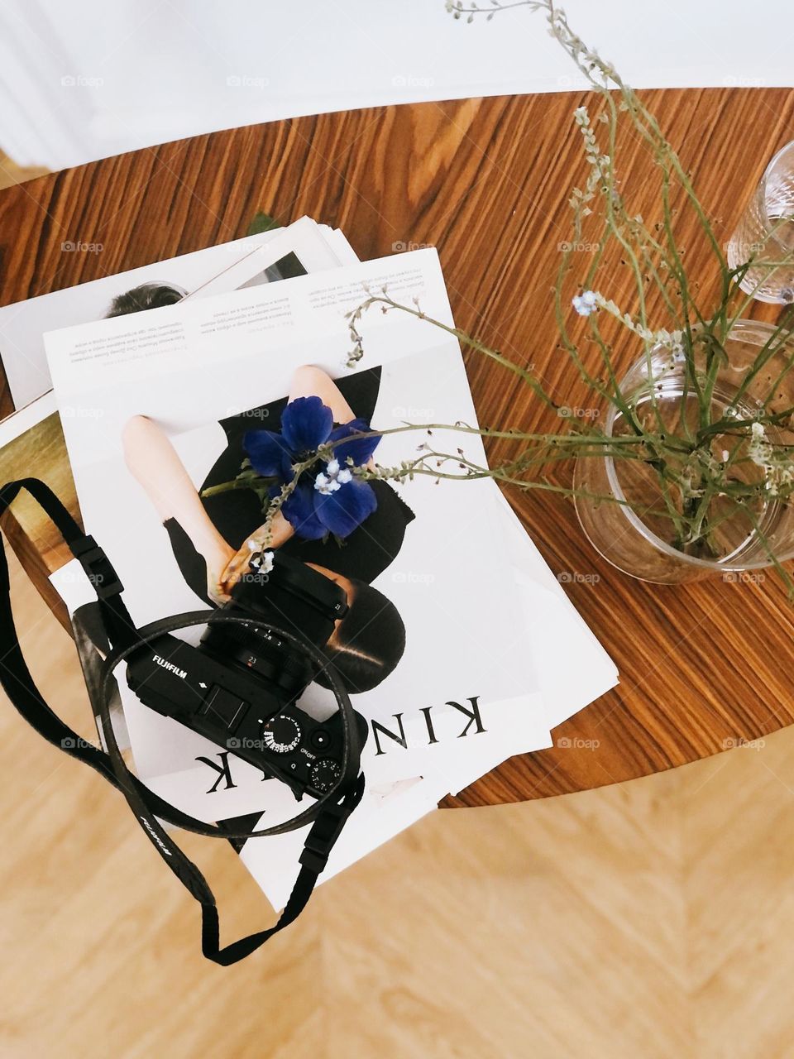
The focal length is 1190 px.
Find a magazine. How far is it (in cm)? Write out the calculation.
Position in the image: (412, 582)
Edges: (184, 301), (465, 783)
Span in pixels = sqrt((465 - 184)^2 + (783 - 301)^2) = 558 px
Real span ≈ 30.0 cm
Distance from the camera = focal length * real span / span in pixels = 1190 * 30.0 / 558 = 64.0 cm
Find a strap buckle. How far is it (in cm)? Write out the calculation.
Position in the image: (324, 835)
Edges: (308, 867), (345, 797)
Span in pixels = sqrt((345 - 308)^2 + (867 - 797)^2) = 79 px
Real span ≈ 4.2 cm
Distance from the camera = focal length * real span / span in pixels = 1190 * 4.2 / 79 = 63.3 cm
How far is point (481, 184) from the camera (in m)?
0.648
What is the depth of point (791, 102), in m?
0.637
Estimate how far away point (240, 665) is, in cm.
62.6
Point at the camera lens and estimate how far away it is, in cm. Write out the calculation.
Position in the image: (280, 610)
Edges: (242, 668), (320, 573)
Span in pixels = sqrt((320 - 242)^2 + (668 - 573)^2) = 123 px
Real span ≈ 6.4 cm
Distance from the camera = focal length * real span / span in pixels = 1190 * 6.4 / 123 = 61.9 cm
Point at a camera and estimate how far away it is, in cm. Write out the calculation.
Position in the image: (256, 677)
Edges: (233, 588), (298, 800)
Span in pixels = sqrt((298 - 233)^2 + (800 - 588)^2) = 222 px
Real span ≈ 11.6 cm
Distance from the camera = focal length * real span / span in pixels = 1190 * 11.6 / 222 = 62.2 cm
